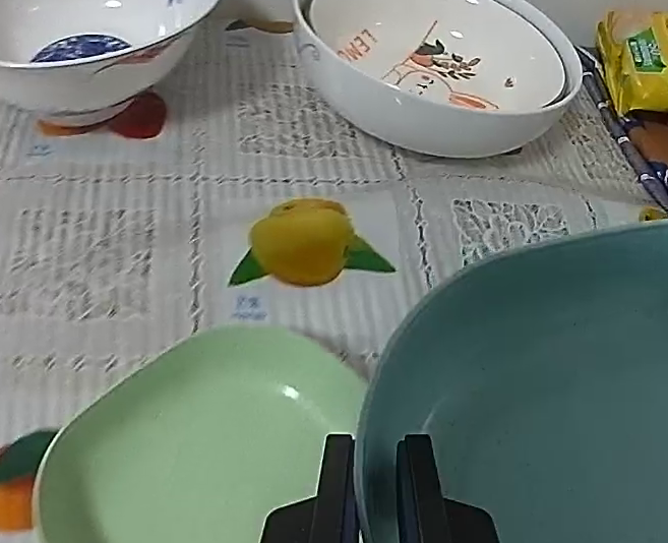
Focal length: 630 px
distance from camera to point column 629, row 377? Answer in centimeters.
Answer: 14 centimeters.
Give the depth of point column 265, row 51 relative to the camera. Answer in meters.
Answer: 0.44 meters.
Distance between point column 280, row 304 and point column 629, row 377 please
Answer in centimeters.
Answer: 19 centimeters.
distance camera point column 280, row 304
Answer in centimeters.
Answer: 31 centimeters.
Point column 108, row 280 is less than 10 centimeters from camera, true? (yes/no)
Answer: No.
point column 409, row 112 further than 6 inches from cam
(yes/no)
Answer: Yes.
